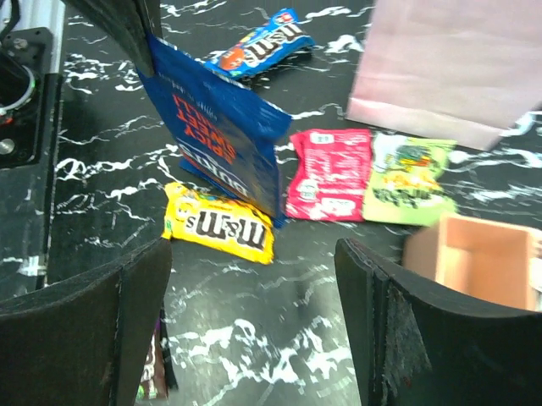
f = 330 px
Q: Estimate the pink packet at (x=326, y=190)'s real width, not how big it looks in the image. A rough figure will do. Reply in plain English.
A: 3 inches or so.
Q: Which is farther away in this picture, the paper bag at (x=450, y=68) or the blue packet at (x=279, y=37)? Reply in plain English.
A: The blue packet is the more distant one.
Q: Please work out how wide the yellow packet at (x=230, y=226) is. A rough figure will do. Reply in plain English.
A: About 2 inches across.
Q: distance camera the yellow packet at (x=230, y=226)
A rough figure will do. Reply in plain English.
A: Maybe 13 inches.
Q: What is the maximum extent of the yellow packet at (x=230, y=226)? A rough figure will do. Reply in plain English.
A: Roughly 4 inches at its longest.
